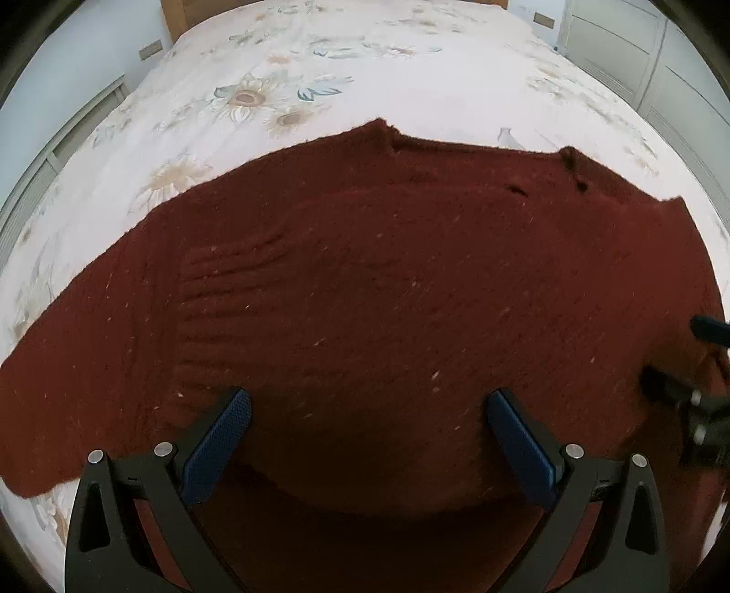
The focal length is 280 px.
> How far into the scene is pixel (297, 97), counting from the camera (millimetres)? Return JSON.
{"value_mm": 234}
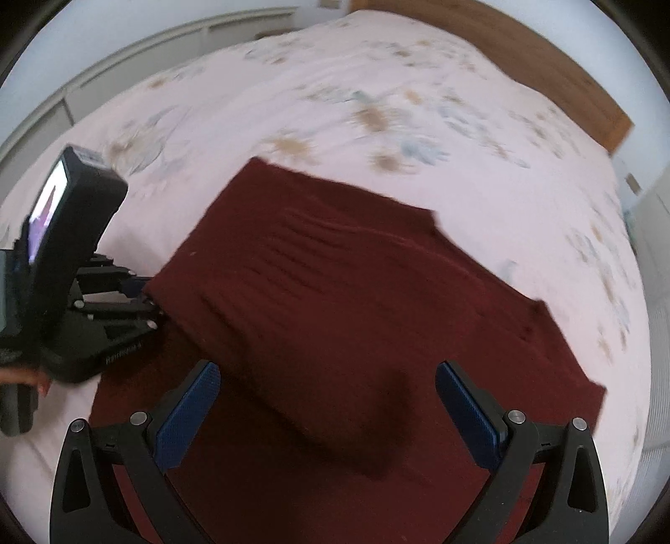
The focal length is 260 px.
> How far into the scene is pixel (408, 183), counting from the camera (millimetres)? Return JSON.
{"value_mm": 280}
